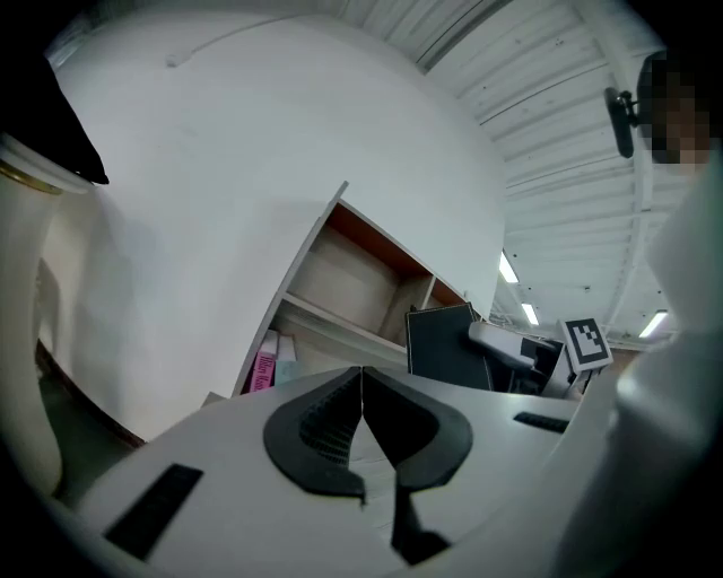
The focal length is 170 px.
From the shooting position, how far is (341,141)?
448 millimetres

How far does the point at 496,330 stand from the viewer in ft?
0.484

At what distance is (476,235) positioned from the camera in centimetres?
74.5

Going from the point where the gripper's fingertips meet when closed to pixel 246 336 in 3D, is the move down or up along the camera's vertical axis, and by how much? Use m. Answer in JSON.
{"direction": "down", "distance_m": 0.070}

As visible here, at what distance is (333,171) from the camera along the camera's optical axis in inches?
17.44

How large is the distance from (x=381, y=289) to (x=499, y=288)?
3910 millimetres

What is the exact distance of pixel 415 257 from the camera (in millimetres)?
401

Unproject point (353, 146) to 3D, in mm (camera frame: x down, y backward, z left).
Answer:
(-462, -464, 21)

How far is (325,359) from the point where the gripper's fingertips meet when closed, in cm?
37.9

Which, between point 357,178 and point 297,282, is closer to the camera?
point 297,282

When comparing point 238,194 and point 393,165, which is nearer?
point 238,194

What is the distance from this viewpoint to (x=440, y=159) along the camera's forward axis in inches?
25.07

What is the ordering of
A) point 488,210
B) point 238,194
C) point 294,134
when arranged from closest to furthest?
1. point 238,194
2. point 294,134
3. point 488,210

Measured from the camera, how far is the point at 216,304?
334mm

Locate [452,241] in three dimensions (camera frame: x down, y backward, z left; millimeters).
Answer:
(-196, -658, -396)

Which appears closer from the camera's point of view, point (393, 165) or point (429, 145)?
point (393, 165)

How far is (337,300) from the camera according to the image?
459 millimetres

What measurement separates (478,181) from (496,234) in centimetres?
34.0

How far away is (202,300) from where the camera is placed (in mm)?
320

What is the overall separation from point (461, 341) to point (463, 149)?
1140mm

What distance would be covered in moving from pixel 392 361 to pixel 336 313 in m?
0.259

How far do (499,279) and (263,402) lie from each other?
12.900 ft

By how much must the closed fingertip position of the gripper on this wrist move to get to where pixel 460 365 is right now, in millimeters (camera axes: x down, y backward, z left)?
(34, -53, -104)

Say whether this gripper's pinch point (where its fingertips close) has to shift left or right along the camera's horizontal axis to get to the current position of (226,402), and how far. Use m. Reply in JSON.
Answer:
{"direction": "left", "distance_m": 0.067}

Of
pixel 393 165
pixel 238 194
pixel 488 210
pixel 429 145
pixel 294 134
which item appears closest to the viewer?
pixel 238 194

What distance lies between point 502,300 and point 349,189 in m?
4.672

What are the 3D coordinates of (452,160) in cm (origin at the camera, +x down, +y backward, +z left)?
(-63.8, -67.9, -47.0)
